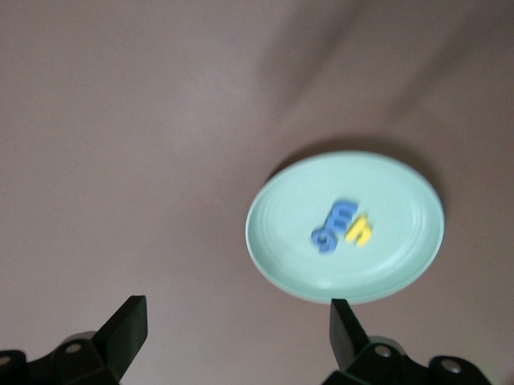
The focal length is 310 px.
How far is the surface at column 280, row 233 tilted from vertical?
81°
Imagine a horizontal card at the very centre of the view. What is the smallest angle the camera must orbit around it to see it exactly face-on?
33°
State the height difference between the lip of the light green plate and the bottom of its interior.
2.4 cm
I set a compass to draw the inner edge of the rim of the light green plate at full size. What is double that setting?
19.1 cm
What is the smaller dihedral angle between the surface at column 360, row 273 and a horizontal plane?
16°
